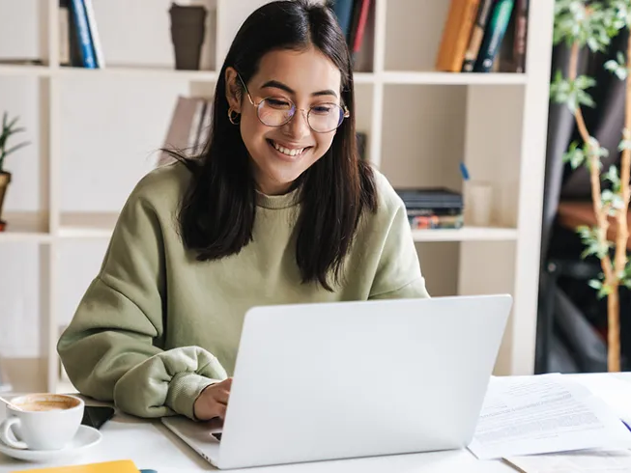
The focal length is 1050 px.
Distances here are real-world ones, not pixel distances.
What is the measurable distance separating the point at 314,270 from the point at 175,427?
448 mm

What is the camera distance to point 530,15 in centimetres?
270

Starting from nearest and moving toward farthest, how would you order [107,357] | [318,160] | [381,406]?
[381,406]
[107,357]
[318,160]

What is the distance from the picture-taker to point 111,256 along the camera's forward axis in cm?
161

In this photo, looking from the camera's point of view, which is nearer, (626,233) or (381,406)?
(381,406)

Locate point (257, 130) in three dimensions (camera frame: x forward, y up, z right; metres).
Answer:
(1.61, 0.16, -0.09)

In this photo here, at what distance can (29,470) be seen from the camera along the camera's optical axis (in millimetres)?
1142

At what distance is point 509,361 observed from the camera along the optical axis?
9.38ft

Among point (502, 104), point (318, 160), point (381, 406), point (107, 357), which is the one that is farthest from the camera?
point (502, 104)

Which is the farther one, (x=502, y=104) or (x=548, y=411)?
(x=502, y=104)

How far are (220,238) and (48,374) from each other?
3.78 ft

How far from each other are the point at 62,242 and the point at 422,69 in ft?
3.70

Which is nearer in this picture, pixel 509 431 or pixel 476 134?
pixel 509 431

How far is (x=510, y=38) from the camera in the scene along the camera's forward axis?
9.11ft

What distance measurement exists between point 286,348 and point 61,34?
5.23 feet

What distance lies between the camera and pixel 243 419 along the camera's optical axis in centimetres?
115

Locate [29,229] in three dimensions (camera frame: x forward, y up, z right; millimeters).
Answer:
(2597, 18, -708)

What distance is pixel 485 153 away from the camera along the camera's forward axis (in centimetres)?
295

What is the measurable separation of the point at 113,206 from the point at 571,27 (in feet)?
4.59

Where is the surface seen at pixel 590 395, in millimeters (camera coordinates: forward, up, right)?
(1476, -222, 385)

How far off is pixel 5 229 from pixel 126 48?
66cm

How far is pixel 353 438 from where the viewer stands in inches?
48.1

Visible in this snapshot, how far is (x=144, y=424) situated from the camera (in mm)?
1344
